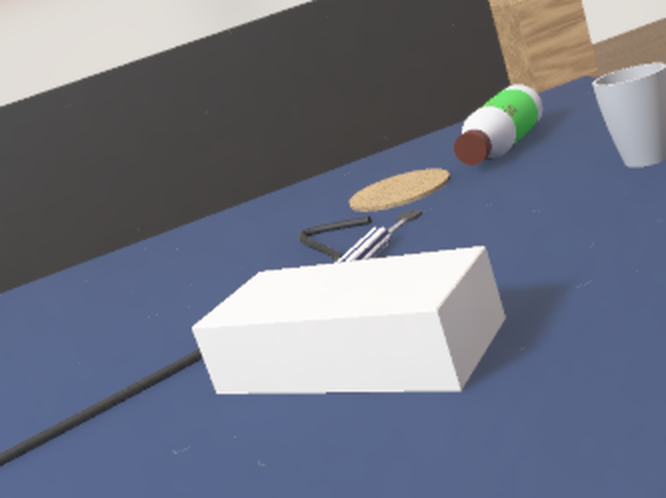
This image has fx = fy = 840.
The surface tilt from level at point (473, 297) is 90 degrees.
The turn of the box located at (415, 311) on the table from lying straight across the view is 28 degrees.
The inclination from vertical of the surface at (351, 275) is 90 degrees.
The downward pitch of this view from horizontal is 17 degrees.
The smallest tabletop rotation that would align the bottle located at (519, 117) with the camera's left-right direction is 59 degrees.
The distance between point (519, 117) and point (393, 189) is 13 cm.
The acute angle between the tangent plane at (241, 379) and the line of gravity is 0 degrees.
